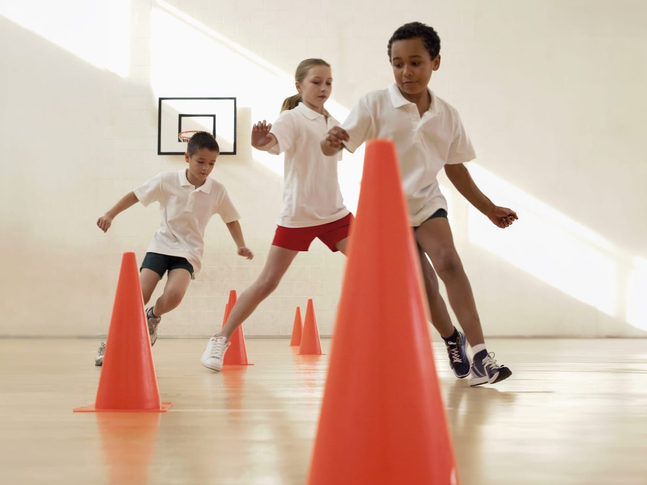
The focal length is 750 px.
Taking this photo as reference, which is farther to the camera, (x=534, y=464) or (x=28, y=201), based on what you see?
(x=28, y=201)

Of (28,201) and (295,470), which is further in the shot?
(28,201)

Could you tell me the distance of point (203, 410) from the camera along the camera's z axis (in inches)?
79.7

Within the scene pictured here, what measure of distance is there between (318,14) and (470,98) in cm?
163

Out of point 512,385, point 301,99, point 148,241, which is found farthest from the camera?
point 148,241

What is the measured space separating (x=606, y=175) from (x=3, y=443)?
669cm

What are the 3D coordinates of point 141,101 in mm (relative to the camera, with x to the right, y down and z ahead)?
(-1697, -1314, 6882)

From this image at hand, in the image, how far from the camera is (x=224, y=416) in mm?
1907

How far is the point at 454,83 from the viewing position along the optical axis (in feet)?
23.3

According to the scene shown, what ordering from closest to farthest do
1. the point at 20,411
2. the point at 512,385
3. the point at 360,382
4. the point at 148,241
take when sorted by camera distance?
the point at 360,382 → the point at 20,411 → the point at 512,385 → the point at 148,241

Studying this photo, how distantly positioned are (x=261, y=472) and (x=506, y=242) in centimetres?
612

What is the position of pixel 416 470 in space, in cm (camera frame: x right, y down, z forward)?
(11, 27, 89)

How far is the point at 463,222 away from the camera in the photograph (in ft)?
23.0

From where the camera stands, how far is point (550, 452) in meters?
1.46

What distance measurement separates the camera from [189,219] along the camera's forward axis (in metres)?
4.01

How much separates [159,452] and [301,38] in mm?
6041

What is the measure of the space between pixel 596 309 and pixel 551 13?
9.24ft

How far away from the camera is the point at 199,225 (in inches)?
160

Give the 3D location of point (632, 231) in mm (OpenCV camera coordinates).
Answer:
(2878, -101, 7201)

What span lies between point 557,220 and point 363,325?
6.56 meters

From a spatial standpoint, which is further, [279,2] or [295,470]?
[279,2]

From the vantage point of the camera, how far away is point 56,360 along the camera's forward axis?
411 cm

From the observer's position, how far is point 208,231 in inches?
267
